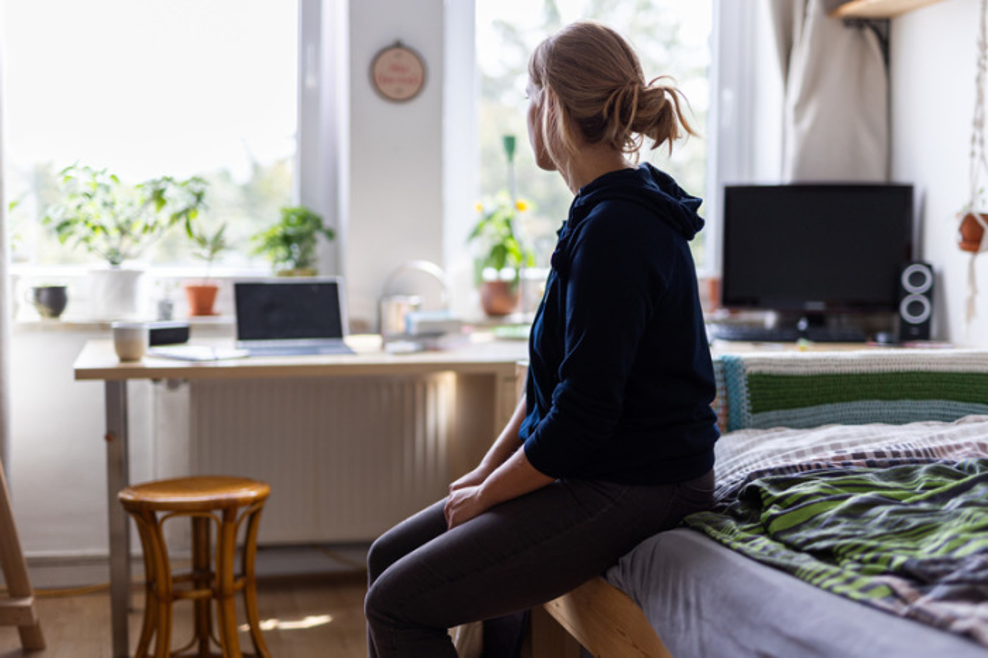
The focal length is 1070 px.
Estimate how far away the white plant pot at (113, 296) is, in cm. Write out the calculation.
Endpoints: (115, 267), (115, 320)
Physical span ≈ 15.0 cm
Span in pixels = 320 - 267 = 53 px
Distance = focal length * physical span / span in pixels = 1070 * 15.0 / 53 = 302.8 cm
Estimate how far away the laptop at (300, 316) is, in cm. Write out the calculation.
Endpoints: (235, 318), (344, 315)
Physical span ≈ 29.1 cm
Span in pixels = sqrt((344 - 235)^2 + (318 - 315)^2) = 109 px
Distance = focal length * physical span / span in pixels = 1070 * 29.1 / 109 = 285.7 cm
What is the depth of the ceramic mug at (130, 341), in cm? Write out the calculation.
Endpoints: (130, 322), (130, 362)
Physical span ≈ 9.3 cm
Span in pixels = 362 - 322 = 40 px
Distance = focal length * physical span / span in pixels = 1070 * 9.3 / 40 = 248.8 cm
